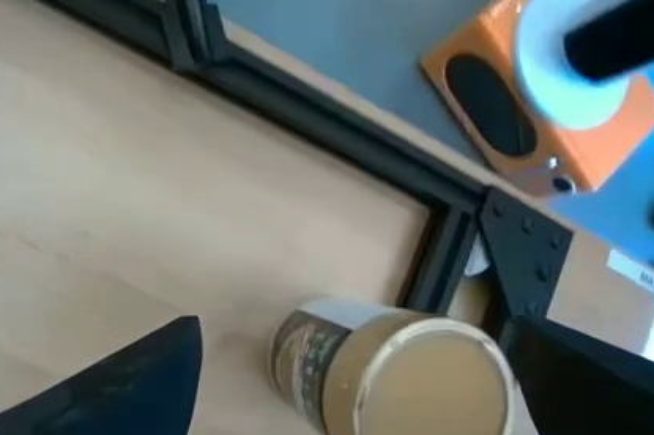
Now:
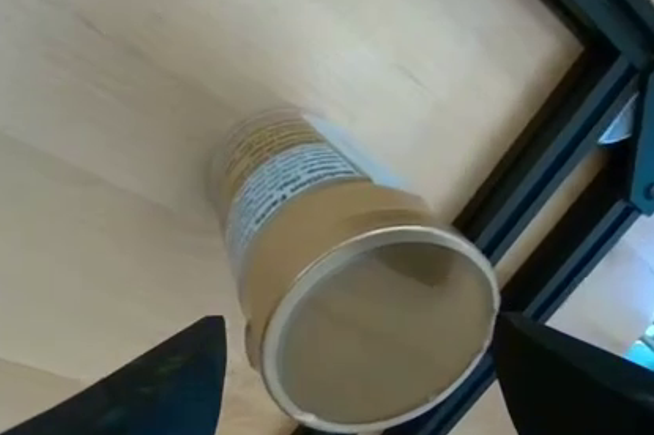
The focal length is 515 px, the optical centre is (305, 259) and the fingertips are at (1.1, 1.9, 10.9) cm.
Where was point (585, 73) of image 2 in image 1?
[434, 226]
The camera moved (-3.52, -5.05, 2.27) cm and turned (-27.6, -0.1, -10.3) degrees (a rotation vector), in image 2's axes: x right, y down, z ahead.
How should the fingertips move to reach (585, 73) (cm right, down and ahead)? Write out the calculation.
Same point in image 1: (434, 226)
Lens distortion: small
With the camera's turn undone = (434, 226) rotated by (27.6, 0.1, 10.3) degrees = (484, -22)
Parallax in x = 484 - 585 = -101 px
Pixels from centre = 484 - 305 = 179 px
Depth = (focal length * move right - pixels from centre * move ahead) / parallax = (515 * (-3.52) - 179 * 2.27) / (-101) = (-1812.8 - 406.33) / (-101) = -2219.13 / (-101) = 22.0 cm
Right of the camera ≈ 12.1 cm
Down from the camera ≈ -8.1 cm
Offset = (right, down, depth) - fingertips = (12.1, -8.1, 22.0) - (1.1, 1.9, 10.9) = (11.0, -10.0, 11.1) cm
Would the fingertips close on that exact spot? no
